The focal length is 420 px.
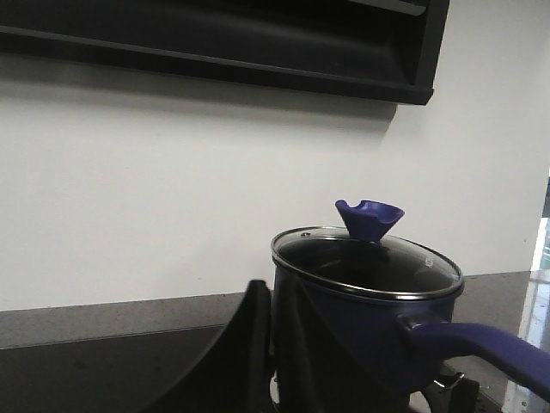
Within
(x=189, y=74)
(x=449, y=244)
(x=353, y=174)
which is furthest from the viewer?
(x=449, y=244)

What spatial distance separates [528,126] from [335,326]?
67.3 centimetres

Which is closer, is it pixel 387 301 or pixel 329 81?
pixel 387 301

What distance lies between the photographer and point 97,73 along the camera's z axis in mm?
507

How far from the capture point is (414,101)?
24.14 inches

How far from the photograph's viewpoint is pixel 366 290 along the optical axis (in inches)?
12.10

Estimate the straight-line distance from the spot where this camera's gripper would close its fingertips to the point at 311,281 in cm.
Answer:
21.8

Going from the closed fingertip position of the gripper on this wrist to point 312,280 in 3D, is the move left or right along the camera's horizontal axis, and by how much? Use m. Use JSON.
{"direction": "right", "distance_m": 0.029}

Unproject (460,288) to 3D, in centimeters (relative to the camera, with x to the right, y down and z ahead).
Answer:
(14.5, 7.7, 33.4)

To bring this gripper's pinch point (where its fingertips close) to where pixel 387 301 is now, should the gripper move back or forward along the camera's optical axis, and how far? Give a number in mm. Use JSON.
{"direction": "forward", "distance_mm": 187}

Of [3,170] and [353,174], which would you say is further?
[353,174]

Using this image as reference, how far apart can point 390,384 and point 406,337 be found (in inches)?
1.69

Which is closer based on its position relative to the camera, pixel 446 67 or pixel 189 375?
pixel 189 375

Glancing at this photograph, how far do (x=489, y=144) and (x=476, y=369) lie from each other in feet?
1.384

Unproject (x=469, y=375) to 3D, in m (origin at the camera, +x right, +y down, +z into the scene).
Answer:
(0.222, 0.213, 0.490)

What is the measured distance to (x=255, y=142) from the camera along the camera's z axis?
1.956 feet

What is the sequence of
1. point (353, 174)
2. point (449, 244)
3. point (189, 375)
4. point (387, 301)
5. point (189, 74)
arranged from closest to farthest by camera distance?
point (189, 375), point (387, 301), point (189, 74), point (353, 174), point (449, 244)

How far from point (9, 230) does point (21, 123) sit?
12.8 cm

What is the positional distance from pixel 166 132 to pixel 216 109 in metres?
0.073

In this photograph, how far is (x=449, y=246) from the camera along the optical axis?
78.6 cm

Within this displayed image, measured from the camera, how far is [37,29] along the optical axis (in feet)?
1.444

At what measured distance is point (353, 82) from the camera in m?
0.553

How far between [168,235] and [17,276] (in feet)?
0.603

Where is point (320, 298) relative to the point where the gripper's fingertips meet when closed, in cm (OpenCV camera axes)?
(3.5, 5.0, 20.7)

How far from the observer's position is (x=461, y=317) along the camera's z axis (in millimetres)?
645

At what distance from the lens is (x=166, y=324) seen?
53.3 centimetres

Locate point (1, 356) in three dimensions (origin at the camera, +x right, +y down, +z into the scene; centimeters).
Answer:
(-28.1, 17.1, 43.7)
